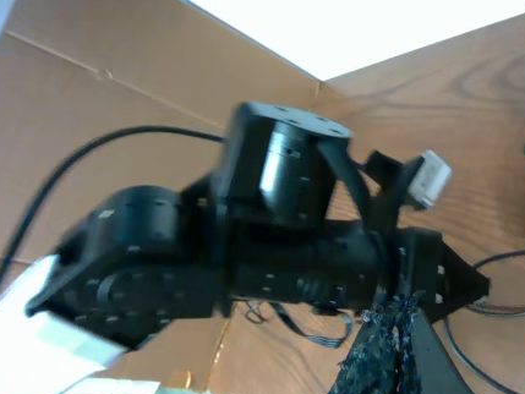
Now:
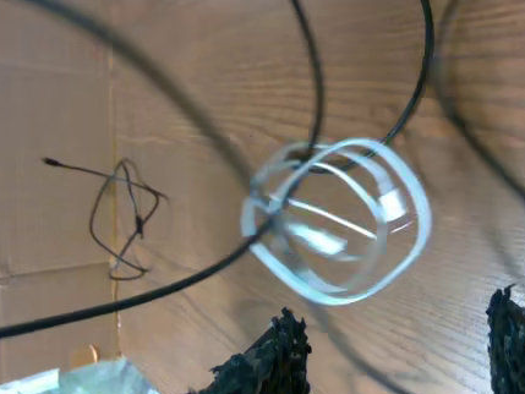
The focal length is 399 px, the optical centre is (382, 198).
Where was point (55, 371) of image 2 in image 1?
[157, 384]
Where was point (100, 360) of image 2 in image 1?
[190, 388]
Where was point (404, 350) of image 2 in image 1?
out of view
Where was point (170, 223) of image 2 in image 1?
hidden
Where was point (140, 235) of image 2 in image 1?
hidden
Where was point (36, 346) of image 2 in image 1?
[154, 356]
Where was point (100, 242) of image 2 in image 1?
hidden
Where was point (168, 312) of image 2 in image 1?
[275, 363]
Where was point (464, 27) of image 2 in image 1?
out of view
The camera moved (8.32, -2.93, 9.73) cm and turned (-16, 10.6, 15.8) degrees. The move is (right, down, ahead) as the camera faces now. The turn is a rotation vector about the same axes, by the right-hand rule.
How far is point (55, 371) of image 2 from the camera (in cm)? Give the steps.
Same point in image 1: (157, 384)
Lens distortion: small
Without the rotation = (157, 384) rotated by (16, -10.6, -15.8) degrees = (128, 337)
Shift in x = 128 - 55 = 73 px
Pixels from centre = 128 - 382 = -254 px
Depth = (focal length * move right - pixels from centre * move ahead) / shift = (399 * 8.32 - (-254) * 9.73) / 73 = (3319.68 - (-2471.42)) / 73 = 5791.1 / 73 = 79.3 cm
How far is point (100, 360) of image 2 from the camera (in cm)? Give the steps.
Same point in image 1: (190, 388)
Lens distortion: small
Without the rotation = (190, 388) rotated by (16, -10.6, -15.8) degrees = (164, 330)
Shift in x = 164 - 100 = 64 px
Pixels from centre = 164 - 382 = -218 px
Depth = (focal length * move right - pixels from centre * move ahead) / shift = (399 * 8.32 - (-218) * 9.73) / 64 = (3319.68 - (-2121.14)) / 64 = 5440.82 / 64 = 85.0 cm
